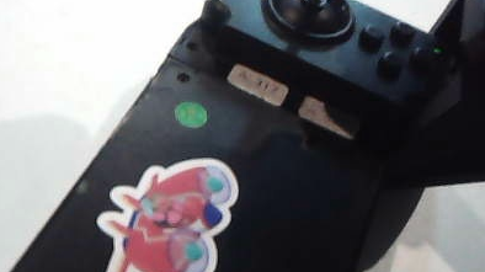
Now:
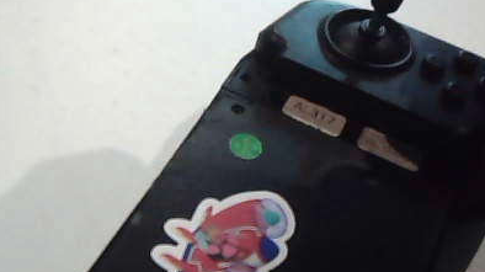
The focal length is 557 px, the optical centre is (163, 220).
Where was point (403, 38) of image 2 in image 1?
[343, 9]
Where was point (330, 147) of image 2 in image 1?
[272, 115]
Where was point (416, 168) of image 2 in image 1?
[354, 136]
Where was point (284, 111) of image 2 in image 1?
[229, 80]
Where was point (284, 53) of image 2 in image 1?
[229, 22]
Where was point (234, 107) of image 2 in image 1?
[180, 76]
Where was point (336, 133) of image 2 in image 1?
[279, 102]
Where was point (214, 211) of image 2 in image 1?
[160, 178]
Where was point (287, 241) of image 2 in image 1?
[230, 208]
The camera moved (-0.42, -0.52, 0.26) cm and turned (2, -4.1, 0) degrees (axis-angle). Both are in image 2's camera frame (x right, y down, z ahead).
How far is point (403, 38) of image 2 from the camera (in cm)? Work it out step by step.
In image 1: (343, 9)
Lens distortion: small
With the camera's turn undone = (343, 9) rotated by (-2, 4.1, 0) degrees = (386, 26)
Parallax in x = 386 − 403 = -17 px
Pixels from centre = 386 − 163 = 223 px
Depth = (focal length × move right − pixels from centre × move ahead) ÷ parallax = (557 × (-0.42) − 223 × 0.26) ÷ (-17) = (-233.94 − 57.98) ÷ (-17) = -291.92 ÷ (-17) = 17.2 cm
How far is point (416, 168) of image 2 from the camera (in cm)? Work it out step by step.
In image 1: (354, 136)
Lens distortion: small
With the camera's turn undone = (354, 136) rotated by (-2, 4.1, 0) degrees = (399, 154)
Parallax in x = 399 − 416 = -17 px
Pixels from centre = 399 − 163 = 236 px
Depth = (focal length × move right − pixels from centre × move ahead) ÷ parallax = (557 × (-0.42) − 236 × 0.26) ÷ (-17) = (-233.94 − 61.36) ÷ (-17) = -295.3 ÷ (-17) = 17.4 cm
